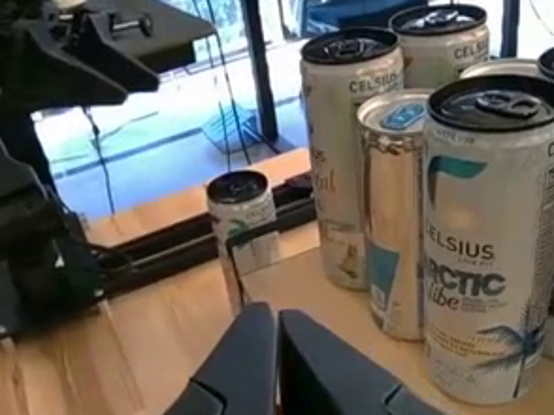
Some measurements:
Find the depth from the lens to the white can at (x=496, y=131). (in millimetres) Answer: It's 228 millimetres away.
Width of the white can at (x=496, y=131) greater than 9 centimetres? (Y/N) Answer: N
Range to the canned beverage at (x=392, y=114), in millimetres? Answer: It's 305 millimetres away.
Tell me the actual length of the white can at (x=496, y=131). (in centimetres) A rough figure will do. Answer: Roughly 16 centimetres.
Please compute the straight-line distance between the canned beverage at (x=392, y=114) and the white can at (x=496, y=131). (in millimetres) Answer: Looks like 82 millimetres.
